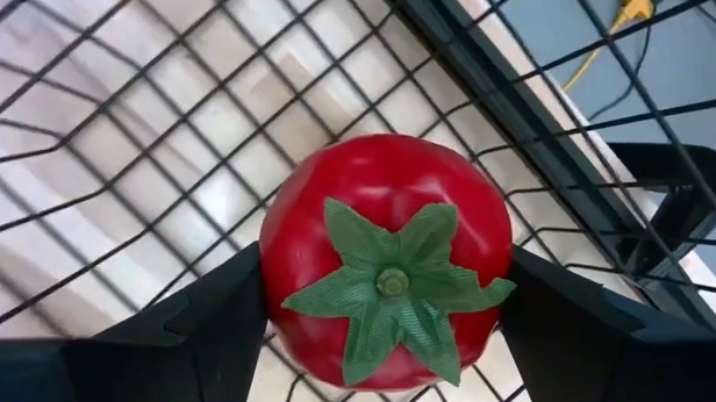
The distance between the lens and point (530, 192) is 0.209 meters.
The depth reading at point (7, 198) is 0.181 meters.
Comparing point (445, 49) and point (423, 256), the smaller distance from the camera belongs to point (423, 256).
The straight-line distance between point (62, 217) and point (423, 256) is 0.193 meters.
